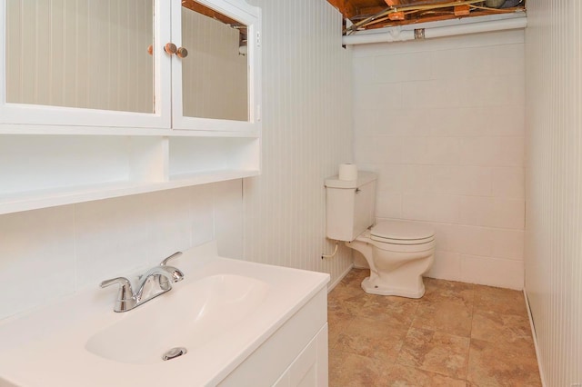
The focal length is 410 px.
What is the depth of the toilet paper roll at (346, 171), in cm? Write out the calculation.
Endpoints: (338, 172), (357, 172)
Physical size ~ 13.9 cm
Size in the image = 357 - 338 = 19 px
Distance = focal length * physical size / size in the image = 410 * 13.9 / 19 = 299.9 cm
